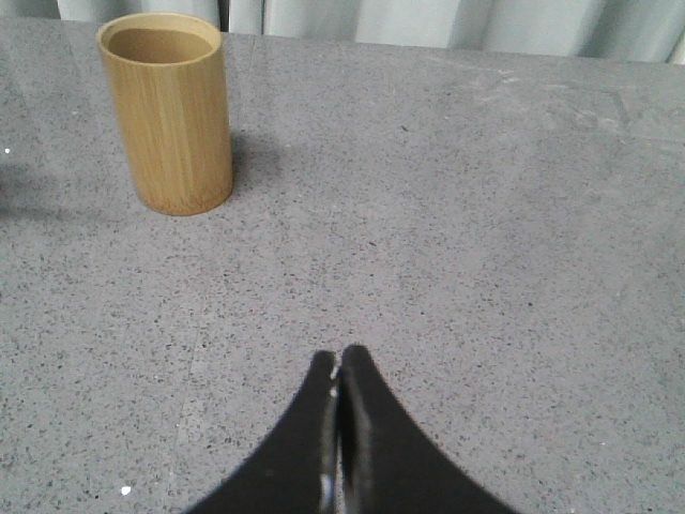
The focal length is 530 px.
depth margin point (383,331) over point (55,388): 4.9 cm
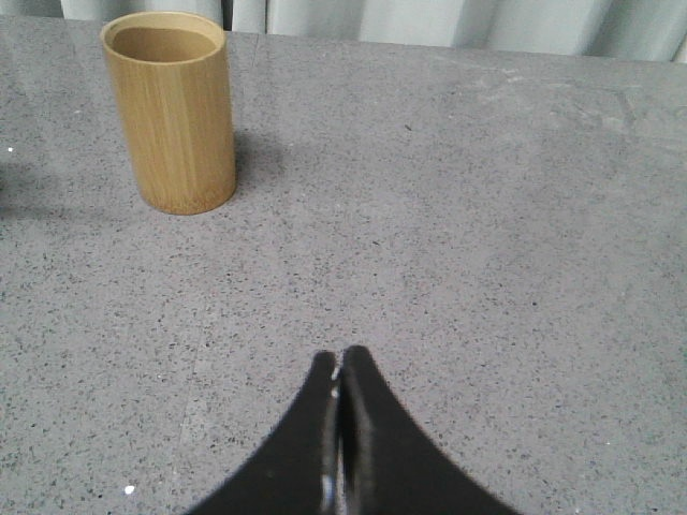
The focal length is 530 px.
depth margin point (47,336) over point (150,489): 5.8 cm
